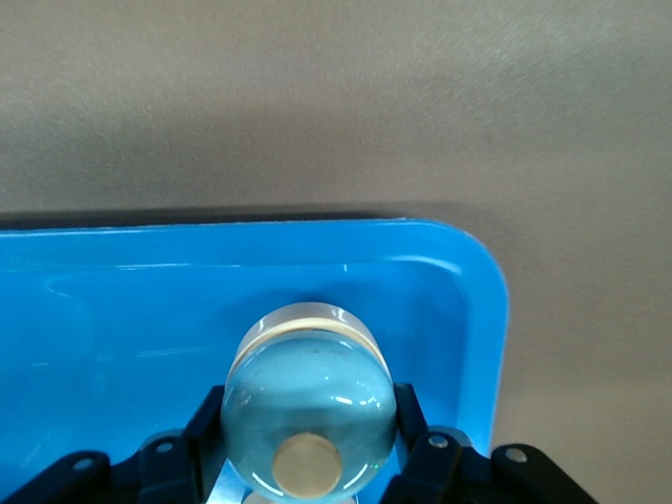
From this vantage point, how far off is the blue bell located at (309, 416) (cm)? 12 centimetres.
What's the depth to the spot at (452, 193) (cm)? About 16 centimetres.
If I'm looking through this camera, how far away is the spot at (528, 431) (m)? Around 0.20 metres.
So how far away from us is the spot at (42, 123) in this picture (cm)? 14 centimetres.
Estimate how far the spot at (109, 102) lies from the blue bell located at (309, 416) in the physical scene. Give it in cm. Straight line: 13 centimetres.
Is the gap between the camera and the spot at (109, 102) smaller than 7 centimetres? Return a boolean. False
